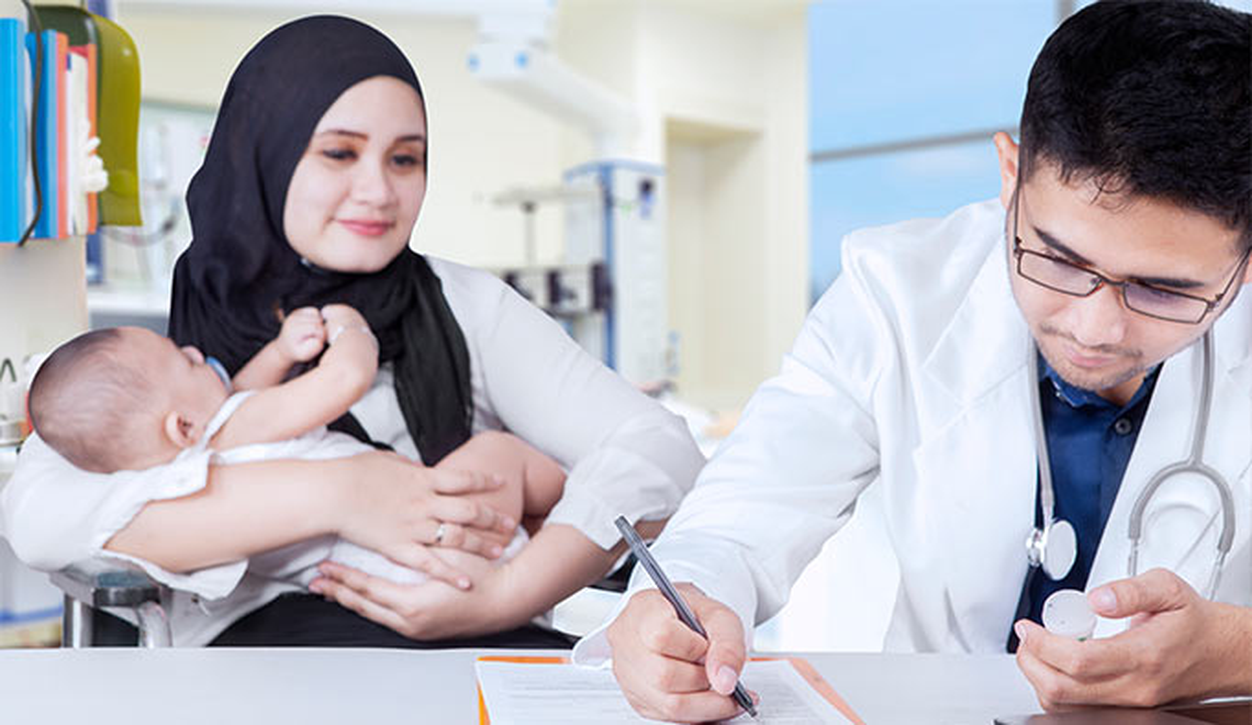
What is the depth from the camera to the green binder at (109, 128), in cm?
124.8
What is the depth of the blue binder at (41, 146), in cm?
118.8
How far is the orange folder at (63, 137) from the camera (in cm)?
119.7
